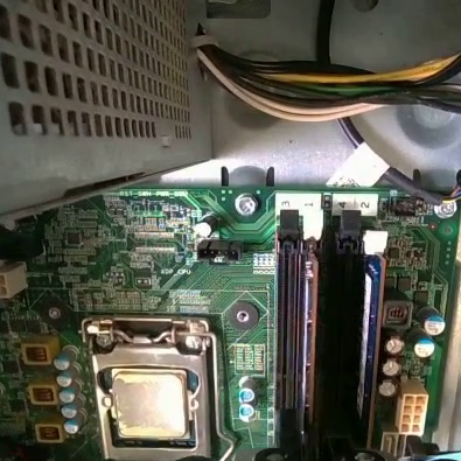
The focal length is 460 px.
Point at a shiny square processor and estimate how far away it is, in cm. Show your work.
Position in the image: (149, 397)
Endpoints: (113, 404), (188, 404)
Apparent size = 188 − 113 = 75 px
Physical size ≈ 3.1 cm
Depth = focal length × physical size ÷ apparent size = 460 × 3.1 ÷ 75 = 19.0 cm
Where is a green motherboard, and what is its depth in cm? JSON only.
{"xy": [121, 253], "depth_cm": 17.5}
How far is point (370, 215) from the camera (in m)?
0.169
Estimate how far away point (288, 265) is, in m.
0.167
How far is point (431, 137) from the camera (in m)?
0.170
